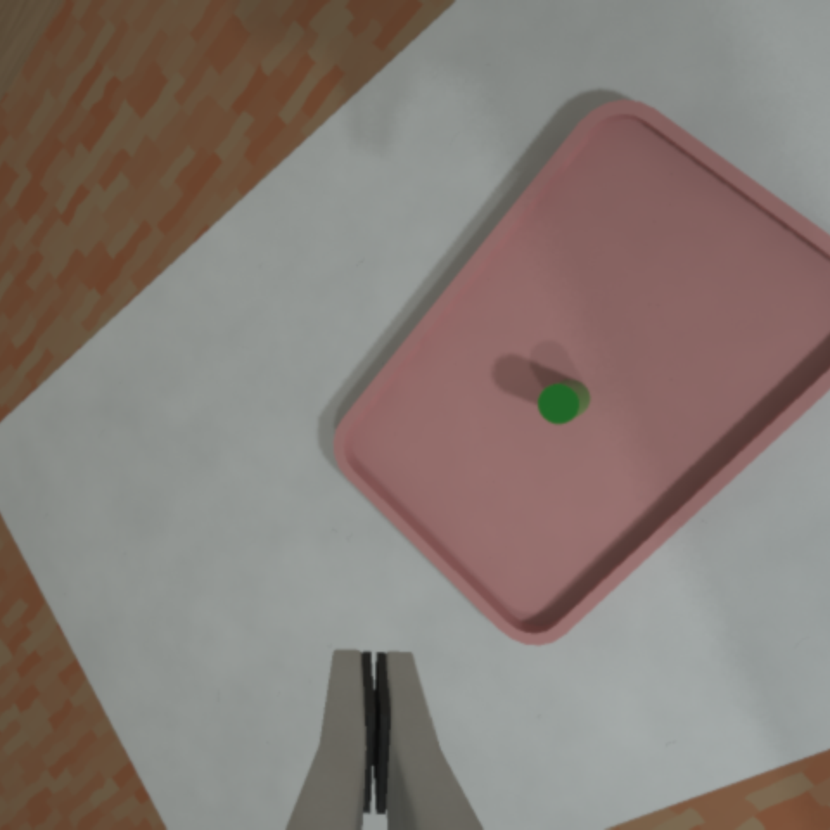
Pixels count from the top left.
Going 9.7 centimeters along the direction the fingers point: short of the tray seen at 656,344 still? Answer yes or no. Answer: yes
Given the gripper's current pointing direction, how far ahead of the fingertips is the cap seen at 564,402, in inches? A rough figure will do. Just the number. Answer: 8
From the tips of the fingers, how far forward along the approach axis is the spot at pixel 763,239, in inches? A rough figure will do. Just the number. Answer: 8
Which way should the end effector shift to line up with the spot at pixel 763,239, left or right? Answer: right
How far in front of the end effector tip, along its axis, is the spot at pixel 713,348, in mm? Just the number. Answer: 212
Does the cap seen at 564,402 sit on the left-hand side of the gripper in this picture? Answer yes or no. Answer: no
